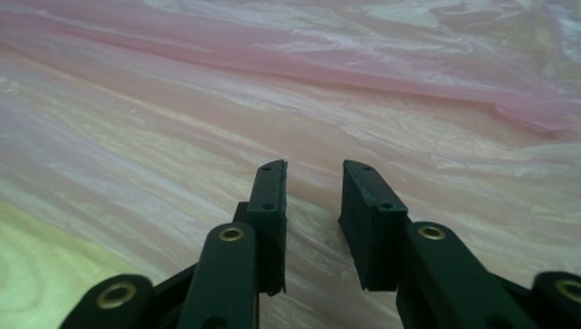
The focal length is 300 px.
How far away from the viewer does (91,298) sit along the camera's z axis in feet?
0.17

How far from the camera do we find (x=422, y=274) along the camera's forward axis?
0.06m

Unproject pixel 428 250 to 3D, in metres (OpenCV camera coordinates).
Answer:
(0.029, 0.018, 0.063)

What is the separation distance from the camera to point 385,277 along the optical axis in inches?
3.05

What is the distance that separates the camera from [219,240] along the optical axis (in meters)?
0.07

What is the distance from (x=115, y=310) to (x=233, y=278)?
0.02 m

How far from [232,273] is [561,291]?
0.201 ft

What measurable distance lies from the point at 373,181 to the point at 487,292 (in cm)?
4.2

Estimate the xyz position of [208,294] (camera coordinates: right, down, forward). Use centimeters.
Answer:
(-1.4, 2.3, 5.2)

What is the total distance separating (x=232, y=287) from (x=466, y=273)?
4.4 cm

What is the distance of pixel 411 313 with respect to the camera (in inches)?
2.68

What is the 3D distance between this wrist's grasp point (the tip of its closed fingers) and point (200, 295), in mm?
68

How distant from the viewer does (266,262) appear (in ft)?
0.25

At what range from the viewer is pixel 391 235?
74 mm

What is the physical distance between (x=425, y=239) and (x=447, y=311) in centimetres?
1.9

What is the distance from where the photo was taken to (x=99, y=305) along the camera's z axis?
0.170ft

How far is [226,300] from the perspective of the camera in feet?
0.17

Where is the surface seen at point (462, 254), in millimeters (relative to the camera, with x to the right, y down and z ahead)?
(36, 19, 61)

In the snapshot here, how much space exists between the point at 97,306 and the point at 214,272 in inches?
0.79
